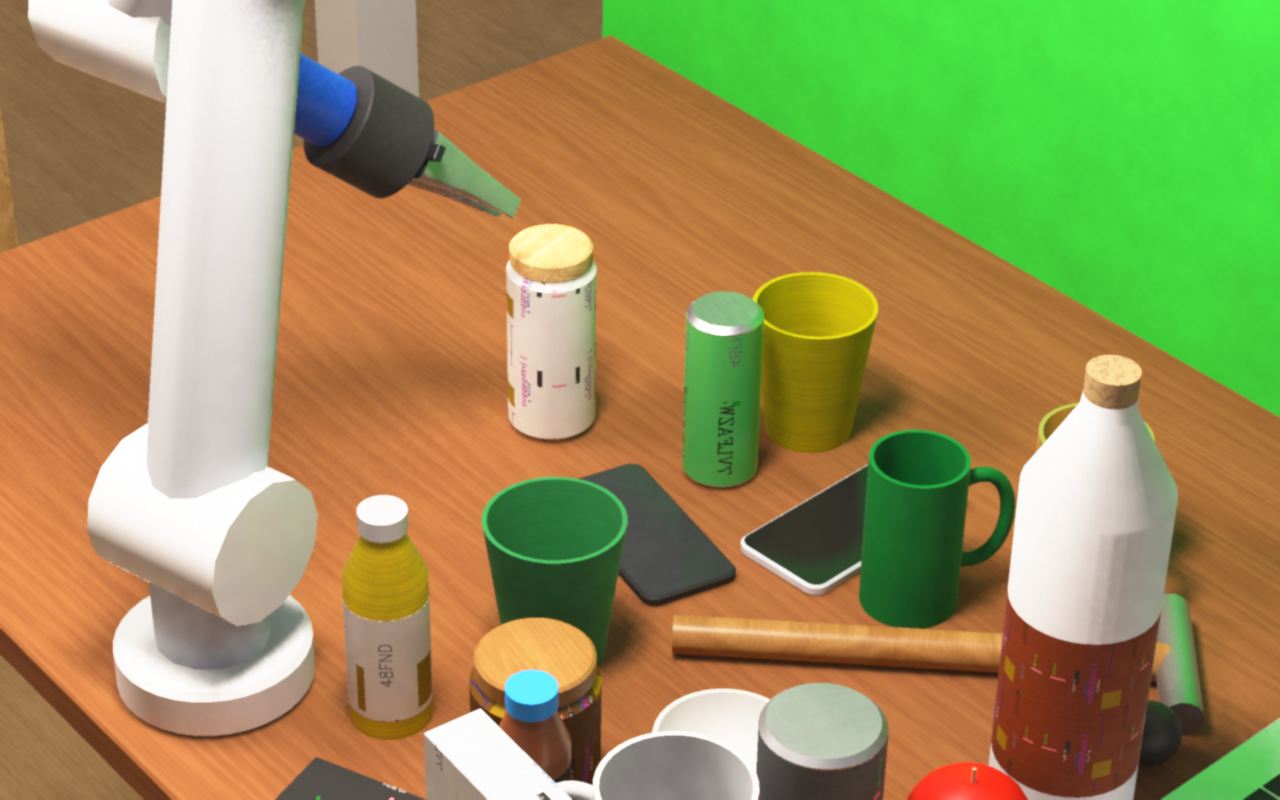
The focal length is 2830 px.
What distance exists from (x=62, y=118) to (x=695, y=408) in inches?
88.08

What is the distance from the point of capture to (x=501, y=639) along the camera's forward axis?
1.675 meters

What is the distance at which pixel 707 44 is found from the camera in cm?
244.5

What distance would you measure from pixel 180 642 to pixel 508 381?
0.370 m

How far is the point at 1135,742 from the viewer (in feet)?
5.438

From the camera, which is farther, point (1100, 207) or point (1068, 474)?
point (1100, 207)

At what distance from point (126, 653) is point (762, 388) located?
0.504 m

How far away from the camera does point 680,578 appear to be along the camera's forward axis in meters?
1.879

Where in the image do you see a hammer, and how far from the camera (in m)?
(930, 649), 1.801 m

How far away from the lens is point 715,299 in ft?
6.336

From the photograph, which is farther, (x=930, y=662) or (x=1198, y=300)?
(x=1198, y=300)

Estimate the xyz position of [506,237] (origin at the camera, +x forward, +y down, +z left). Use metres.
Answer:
(2.257, -0.129, 0.106)

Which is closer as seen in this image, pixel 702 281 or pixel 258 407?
pixel 258 407

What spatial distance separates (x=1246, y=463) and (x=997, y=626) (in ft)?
0.893

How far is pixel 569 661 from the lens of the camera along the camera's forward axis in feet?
5.442

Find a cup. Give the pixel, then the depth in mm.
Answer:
[813,357], 1956 mm

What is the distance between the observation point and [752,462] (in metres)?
1.975

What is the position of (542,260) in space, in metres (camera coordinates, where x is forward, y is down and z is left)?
(1.943, -0.096, 0.067)

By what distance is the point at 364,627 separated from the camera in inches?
67.18
